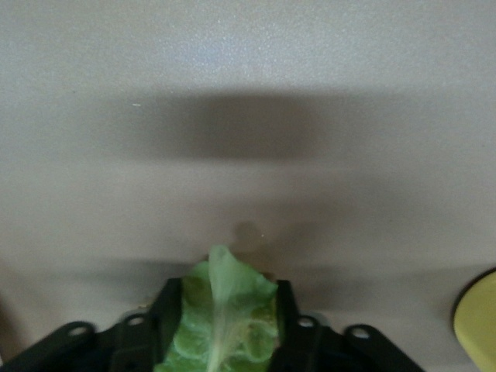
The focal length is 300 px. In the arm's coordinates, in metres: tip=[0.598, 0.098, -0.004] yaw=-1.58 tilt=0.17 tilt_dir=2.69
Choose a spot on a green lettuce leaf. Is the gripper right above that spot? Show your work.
Green lettuce leaf: pixel (226, 333)
Where the gripper would land: (230, 296)
Error right in the picture ≈ 0.001 m
Error up in the picture ≈ -0.008 m
Picture right, in the arm's axes = (cos(yaw), sin(yaw)) = (cos(-1.58), sin(-1.58)) = (-0.009, -1.000)
Picture up, in the arm's axes = (-sin(yaw), cos(yaw)) = (1.000, -0.009)
Move = error right × picture right + error up × picture up = 0.001 × (-0.009, -1.000) + (-0.008) × (1.000, -0.009) = (-0.008, -0.001) m
Goal = tip + move = (0.598, 0.098) + (-0.008, -0.001) = (0.590, 0.097) m
Length of the move = √((-0.008)² + (-0.001)²) = 0.008 m
Lined up (within 0.02 m)? 0.008 < 0.02, so yes
